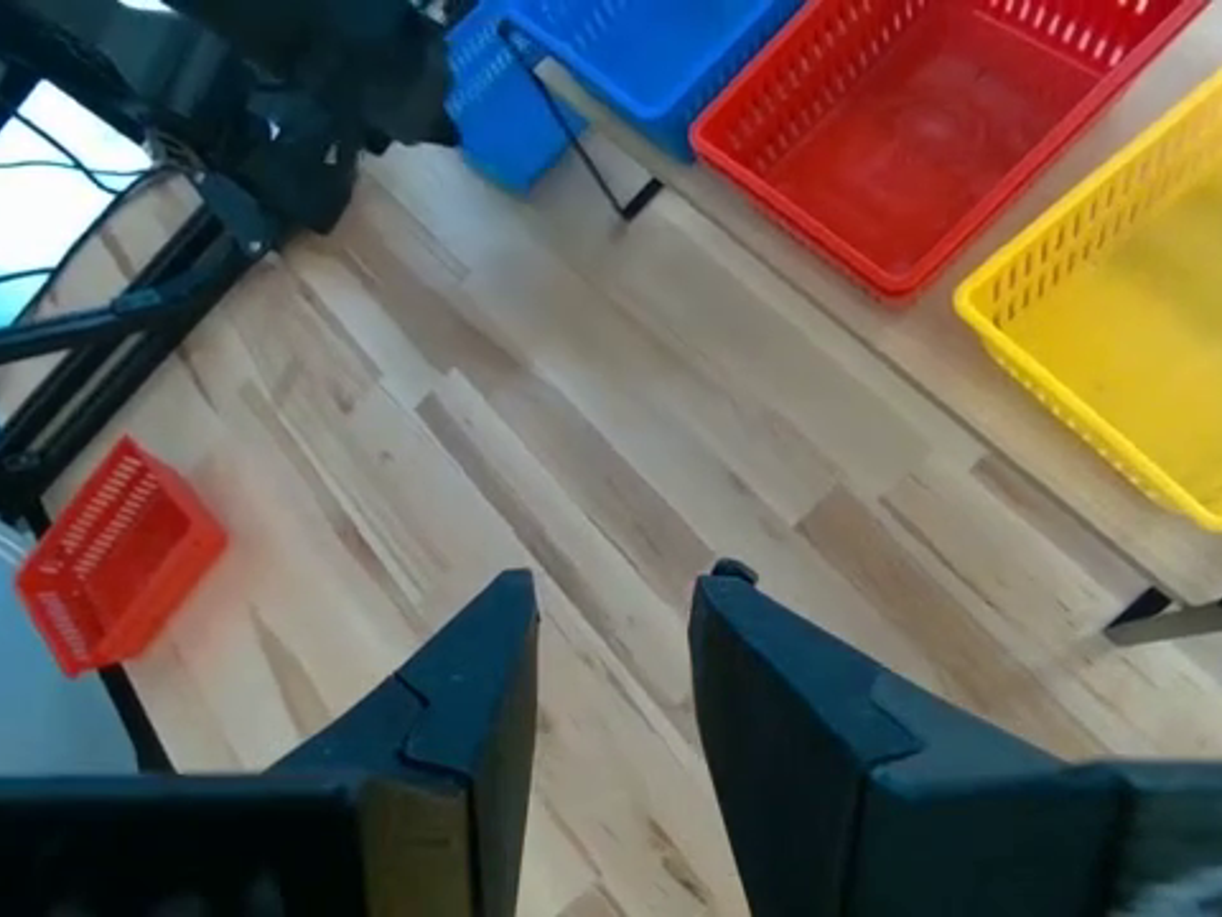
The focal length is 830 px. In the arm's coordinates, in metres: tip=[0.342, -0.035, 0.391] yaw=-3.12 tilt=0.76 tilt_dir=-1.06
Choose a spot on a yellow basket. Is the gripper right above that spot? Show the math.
Yellow basket: pixel (1154, 306)
Spot straight below the gripper: (847, 684)
Offset right in the picture ≈ 0.136 m
Offset up in the picture ≈ 0.133 m
Picture right, in the arm's axes = (cos(yaw), sin(yaw)) = (cos(-3.12), sin(-3.12)) = (-1.000, -0.022)
Picture up, in the arm's axes = (-sin(yaw), cos(yaw)) = (0.022, -1.000)
Move = offset right * picture right + offset up * picture up = 0.136 * (-1.000, -0.022) + 0.133 * (0.022, -1.000) = (-0.133, -0.136) m
Goal = tip + move = (0.342, -0.035) + (-0.133, -0.136) = (0.209, -0.171) m
Distance to move = sqrt((-0.133)^2 + (-0.136)^2) = 0.190 m
Lined up (within 0.02 m)? 0.190 >= 0.02, so no
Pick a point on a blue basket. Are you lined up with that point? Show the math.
Blue basket: pixel (658, 52)
Spot straight below the gripper: (847, 684)
Offset right in the picture ≈ -0.050 m
Offset up in the picture ≈ 0.313 m
Picture right, in the arm's axes = (cos(yaw), sin(yaw)) = (cos(-3.12), sin(-3.12)) = (-1.000, -0.022)
Picture up, in the arm's axes = (-sin(yaw), cos(yaw)) = (0.022, -1.000)
Move = offset right * picture right + offset up * picture up = -0.050 * (-1.000, -0.022) + 0.313 * (0.022, -1.000) = (0.057, -0.312) m
Goal = tip + move = (0.342, -0.035) + (0.057, -0.312) = (0.399, -0.347) m
Distance to move = sqrt(0.057^2 + (-0.312)^2) = 0.317 m
Lined up (within 0.02 m)? 0.317 >= 0.02, so no
